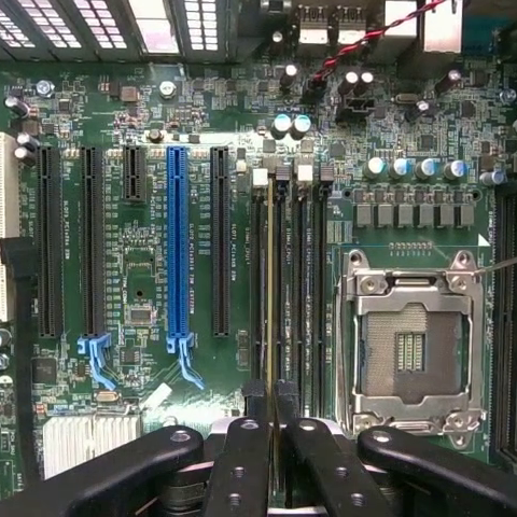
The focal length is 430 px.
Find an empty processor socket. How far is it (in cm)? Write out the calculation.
Location: (406, 344)
Edge pixels: (344, 348), (481, 348)
Apparent size = 481 - 344 = 137 px
Actual size ≈ 7.2 cm
Depth = focal length × actual size / apparent size = 430 × 7.2 / 137 = 22.6 cm
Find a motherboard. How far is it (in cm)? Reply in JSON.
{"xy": [120, 269], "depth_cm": 20.8}
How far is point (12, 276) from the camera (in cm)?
18.5
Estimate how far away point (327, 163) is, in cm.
21.1
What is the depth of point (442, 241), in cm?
21.5
